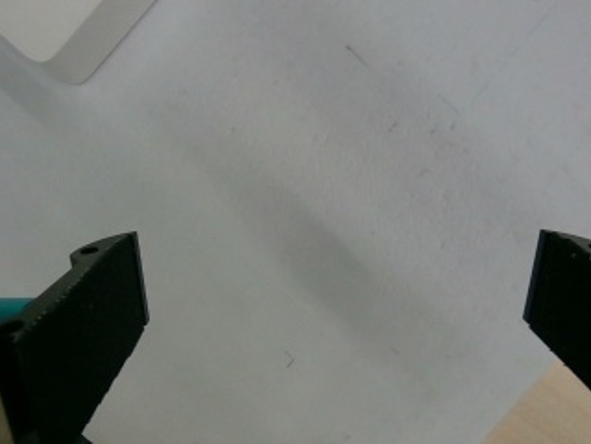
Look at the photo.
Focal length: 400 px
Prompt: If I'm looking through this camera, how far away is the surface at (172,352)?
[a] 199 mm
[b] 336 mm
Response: a

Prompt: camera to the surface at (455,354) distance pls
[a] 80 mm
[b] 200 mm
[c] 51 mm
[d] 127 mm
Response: b

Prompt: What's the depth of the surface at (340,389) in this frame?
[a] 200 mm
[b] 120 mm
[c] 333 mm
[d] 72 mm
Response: a

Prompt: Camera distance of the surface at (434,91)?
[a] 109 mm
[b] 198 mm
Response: b

